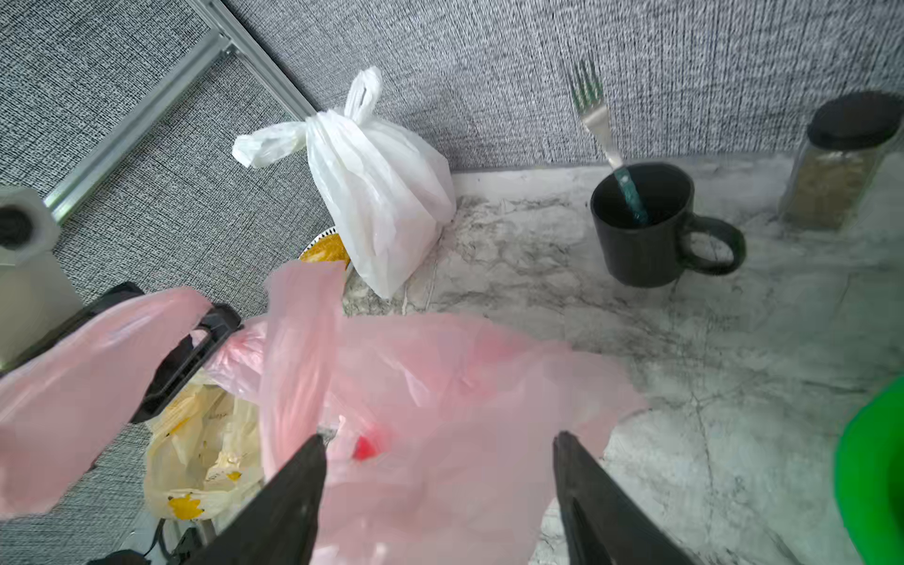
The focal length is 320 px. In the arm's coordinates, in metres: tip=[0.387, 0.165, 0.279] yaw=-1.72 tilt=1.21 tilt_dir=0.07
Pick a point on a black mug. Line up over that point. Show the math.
Black mug: at (648, 254)
Spot straight below the gripper: (596, 520)
Gap right in the picture: about 0.112 m
Gap up in the picture: about 0.187 m
Picture right, in the arm's axes = (cos(yaw), sin(yaw)) = (cos(-1.72), sin(-1.72)) = (-0.149, -0.989)
Picture up, in the arm's axes = (-sin(yaw), cos(yaw)) = (0.989, -0.149)
Move = gap right * picture right + gap up * picture up = 0.112 * (-0.149, -0.989) + 0.187 * (0.989, -0.149) = (0.168, -0.139) m
Goal = tip + move = (0.387, 0.165) + (0.168, -0.139) = (0.555, 0.026) m
Length of the move = sqrt(0.168^2 + (-0.139)^2) = 0.218 m
Lined up before the move (within 0.02 m)? 0.218 >= 0.02, so no
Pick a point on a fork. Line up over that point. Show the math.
Fork: at (588, 99)
Spot straight below the gripper: (596, 520)
Gap right in the picture: about 0.108 m (measured in the arm's xy plane; from this camera angle, the point appears left of the landing spot)
Gap up in the picture: about 0.298 m
Picture right, in the arm's axes = (cos(yaw), sin(yaw)) = (cos(-1.72), sin(-1.72)) = (-0.149, -0.989)
Picture up, in the arm's axes = (-sin(yaw), cos(yaw)) = (0.989, -0.149)
Move = gap right * picture right + gap up * picture up = 0.108 * (-0.149, -0.989) + 0.298 * (0.989, -0.149) = (0.279, -0.151) m
Goal = tip + move = (0.387, 0.165) + (0.279, -0.151) = (0.666, 0.014) m
Length of the move = sqrt(0.279^2 + (-0.151)^2) = 0.317 m
Lined up before the move (within 0.02 m)? 0.317 >= 0.02, so no
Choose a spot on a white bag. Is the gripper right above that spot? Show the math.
White bag: at (381, 175)
Spot straight below the gripper: (596, 520)
Gap right in the picture: about -0.165 m
Gap up in the picture: about 0.386 m
Picture right, in the arm's axes = (cos(yaw), sin(yaw)) = (cos(-1.72), sin(-1.72)) = (-0.149, -0.989)
Picture up, in the arm's axes = (-sin(yaw), cos(yaw)) = (0.989, -0.149)
Move = gap right * picture right + gap up * picture up = -0.165 * (-0.149, -0.989) + 0.386 * (0.989, -0.149) = (0.406, 0.106) m
Goal = tip + move = (0.387, 0.165) + (0.406, 0.106) = (0.793, 0.271) m
Length of the move = sqrt(0.406^2 + 0.106^2) = 0.420 m
Lined up (within 0.02 m)? 0.420 >= 0.02, so no
